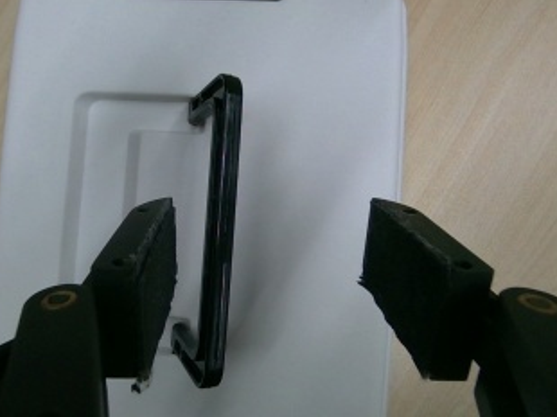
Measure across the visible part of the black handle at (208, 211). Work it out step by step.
Actual size ≈ 10.6 cm
Edge pixels: (196, 383), (218, 76)
Size in pixels = √((218 - 196)² + (383 - 76)²) = 308 px
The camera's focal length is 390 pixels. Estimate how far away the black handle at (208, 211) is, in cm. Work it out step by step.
Depth = focal length × actual size / size in pixels = 390 × 10.6 / 308 = 13.4 cm
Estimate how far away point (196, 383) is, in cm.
12.9
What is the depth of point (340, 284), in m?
0.165
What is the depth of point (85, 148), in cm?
17.6
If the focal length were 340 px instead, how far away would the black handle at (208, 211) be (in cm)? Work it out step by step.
Depth = focal length × actual size / size in pixels = 340 × 10.6 / 308 = 11.7 cm
